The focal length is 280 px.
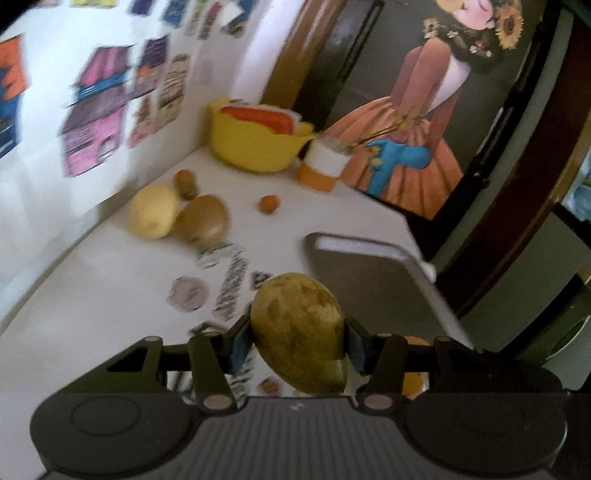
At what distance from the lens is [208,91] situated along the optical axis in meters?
0.401

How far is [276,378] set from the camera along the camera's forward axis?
0.207 metres

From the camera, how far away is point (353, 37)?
0.604 meters

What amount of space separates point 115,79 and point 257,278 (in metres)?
0.243

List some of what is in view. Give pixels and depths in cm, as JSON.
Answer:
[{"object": "tray", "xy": [369, 280], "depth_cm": 36.3}, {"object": "yellow bowl", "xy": [258, 147], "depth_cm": 42.1}, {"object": "white-orange cup", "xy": [325, 166], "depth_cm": 48.9}, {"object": "greenish-brown mango", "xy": [297, 328], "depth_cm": 12.6}, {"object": "yellow fruit", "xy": [151, 216], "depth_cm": 23.7}, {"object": "brown fruit", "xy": [203, 218], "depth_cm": 26.0}]

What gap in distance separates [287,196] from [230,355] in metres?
0.394

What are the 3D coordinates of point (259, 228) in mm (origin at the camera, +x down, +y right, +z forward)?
(-37, -51, 362)

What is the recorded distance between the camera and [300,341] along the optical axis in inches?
4.90

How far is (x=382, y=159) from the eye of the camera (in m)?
0.877

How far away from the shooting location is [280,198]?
0.451 meters

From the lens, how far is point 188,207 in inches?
10.29

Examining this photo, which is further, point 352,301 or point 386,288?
point 386,288

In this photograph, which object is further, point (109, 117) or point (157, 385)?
point (109, 117)

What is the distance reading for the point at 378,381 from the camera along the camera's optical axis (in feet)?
0.228

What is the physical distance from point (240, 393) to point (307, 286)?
0.358ft

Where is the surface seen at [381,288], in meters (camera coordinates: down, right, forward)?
(0.043, 0.114, 0.360)

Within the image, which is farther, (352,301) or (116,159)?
(352,301)

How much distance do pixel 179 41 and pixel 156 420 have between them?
1.107 ft
